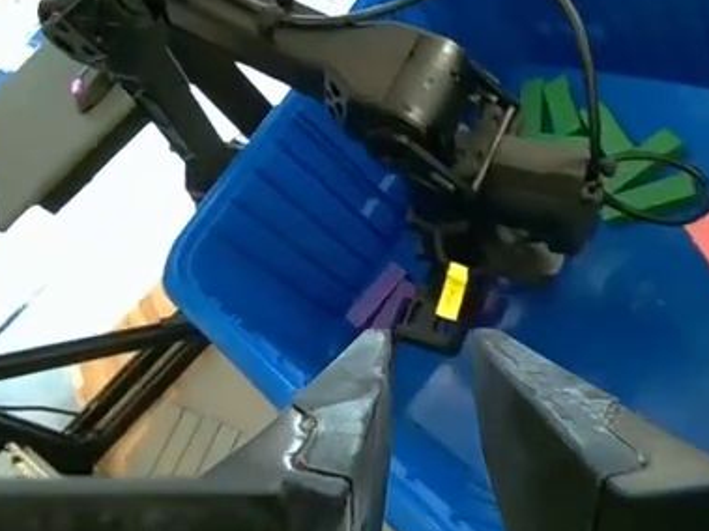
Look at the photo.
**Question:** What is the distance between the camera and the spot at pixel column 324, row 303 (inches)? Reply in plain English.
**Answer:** Around 23in.

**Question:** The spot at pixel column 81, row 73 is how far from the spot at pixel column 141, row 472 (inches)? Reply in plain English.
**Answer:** It's about 26in.

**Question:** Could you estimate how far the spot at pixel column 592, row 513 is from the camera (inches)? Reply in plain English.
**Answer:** Roughly 2in.

